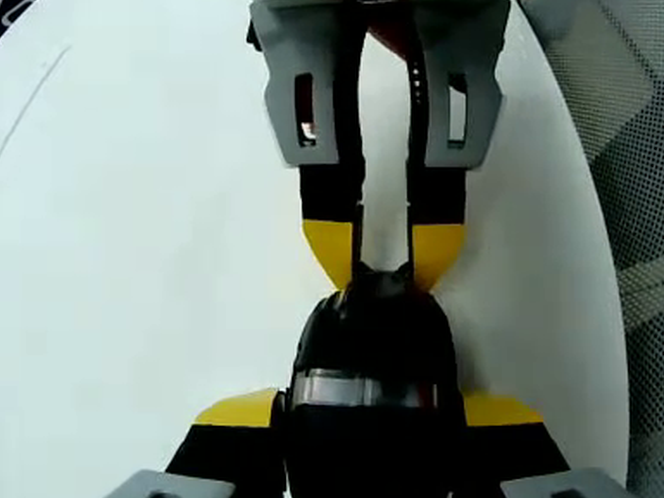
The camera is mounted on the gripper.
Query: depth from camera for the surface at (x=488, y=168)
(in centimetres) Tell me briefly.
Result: From the lens, the surface at (x=488, y=168) is about 19.0cm away.
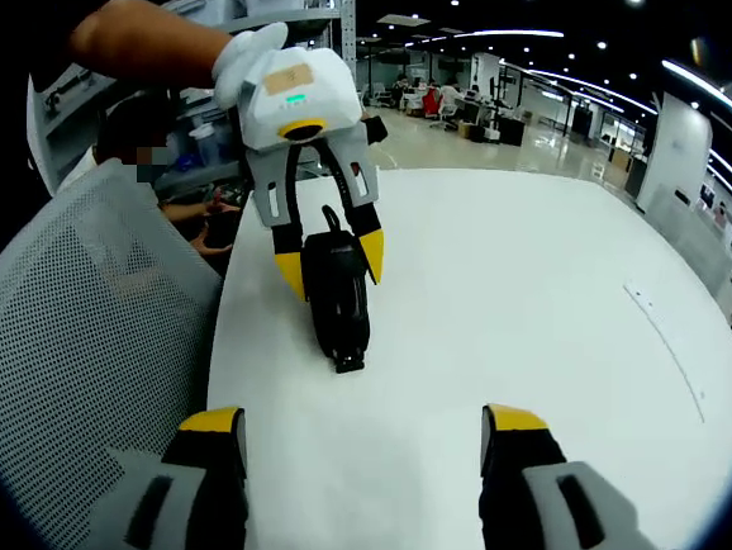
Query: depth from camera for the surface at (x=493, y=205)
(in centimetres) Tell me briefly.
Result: From the lens, the surface at (x=493, y=205) is about 44.1cm away.
